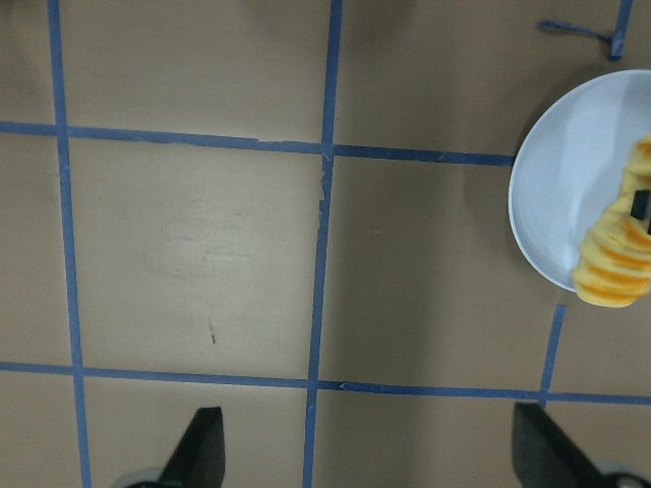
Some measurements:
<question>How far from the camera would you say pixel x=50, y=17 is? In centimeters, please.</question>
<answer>~40.0 centimeters</answer>
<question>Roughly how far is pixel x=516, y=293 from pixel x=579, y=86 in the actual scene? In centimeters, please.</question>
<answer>~19.5 centimeters</answer>
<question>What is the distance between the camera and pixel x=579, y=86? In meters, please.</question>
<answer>~0.387 meters</answer>
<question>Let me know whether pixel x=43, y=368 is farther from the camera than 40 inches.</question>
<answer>no</answer>
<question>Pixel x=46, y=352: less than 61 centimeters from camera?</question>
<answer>yes</answer>
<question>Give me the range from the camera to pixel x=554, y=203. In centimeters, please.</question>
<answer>~43.8 centimeters</answer>
